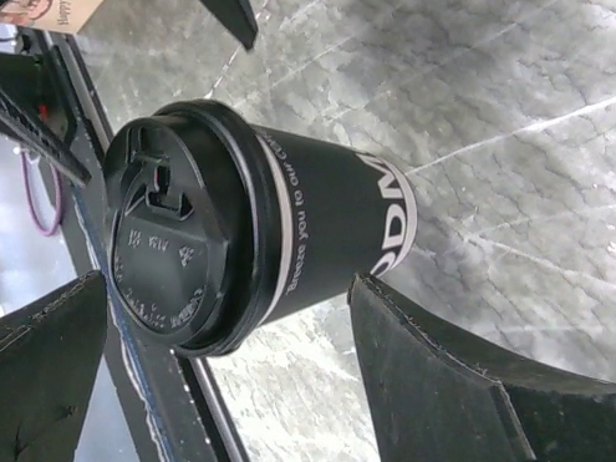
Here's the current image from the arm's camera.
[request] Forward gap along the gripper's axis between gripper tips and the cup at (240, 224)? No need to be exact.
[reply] 9 mm
